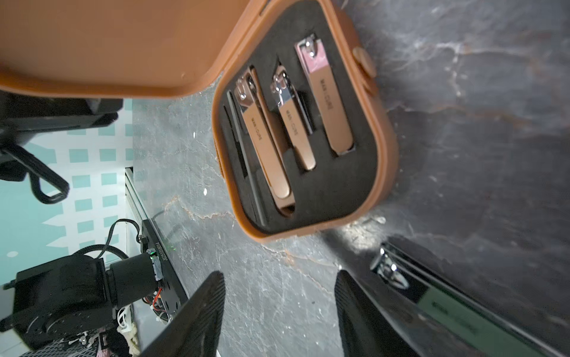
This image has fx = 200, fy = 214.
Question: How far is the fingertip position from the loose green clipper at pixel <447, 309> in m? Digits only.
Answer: 0.065

